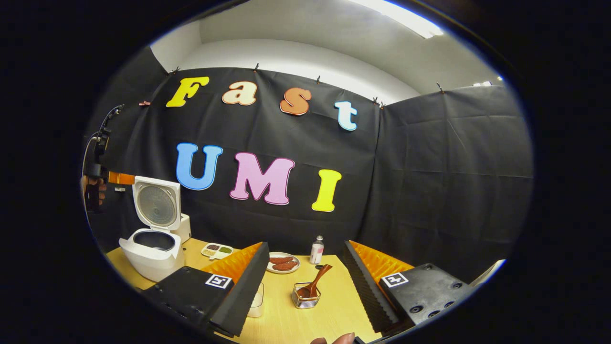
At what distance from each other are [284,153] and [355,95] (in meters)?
0.853

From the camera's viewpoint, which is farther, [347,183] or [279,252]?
[347,183]

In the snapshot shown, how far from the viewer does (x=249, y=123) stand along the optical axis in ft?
2.749

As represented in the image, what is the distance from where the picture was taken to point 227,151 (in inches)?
31.76

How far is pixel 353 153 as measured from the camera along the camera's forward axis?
3.423 ft

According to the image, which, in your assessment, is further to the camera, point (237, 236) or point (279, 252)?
point (237, 236)

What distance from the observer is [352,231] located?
1.022 meters

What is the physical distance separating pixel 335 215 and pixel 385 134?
0.832 metres

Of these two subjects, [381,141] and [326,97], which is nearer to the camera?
[326,97]

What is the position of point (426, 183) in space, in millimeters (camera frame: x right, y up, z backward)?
(744, -55, -734)

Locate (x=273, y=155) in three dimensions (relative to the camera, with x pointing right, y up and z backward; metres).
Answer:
(-0.194, 0.133, -0.882)

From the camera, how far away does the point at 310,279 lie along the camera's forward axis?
525 millimetres

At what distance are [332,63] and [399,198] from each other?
4.931 feet

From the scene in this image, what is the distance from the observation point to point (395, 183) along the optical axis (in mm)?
928

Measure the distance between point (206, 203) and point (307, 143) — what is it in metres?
0.758

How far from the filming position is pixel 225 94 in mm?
770

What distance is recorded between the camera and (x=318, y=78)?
100.2 cm

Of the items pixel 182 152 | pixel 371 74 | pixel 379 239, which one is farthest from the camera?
pixel 371 74

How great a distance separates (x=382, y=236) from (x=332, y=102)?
1.154 m

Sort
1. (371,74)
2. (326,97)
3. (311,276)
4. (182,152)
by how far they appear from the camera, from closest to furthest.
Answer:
(311,276)
(182,152)
(326,97)
(371,74)

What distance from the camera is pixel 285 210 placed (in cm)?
89.8

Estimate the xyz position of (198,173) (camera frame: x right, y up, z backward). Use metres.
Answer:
(-0.637, 0.015, -0.741)

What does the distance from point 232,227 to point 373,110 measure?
4.883 feet
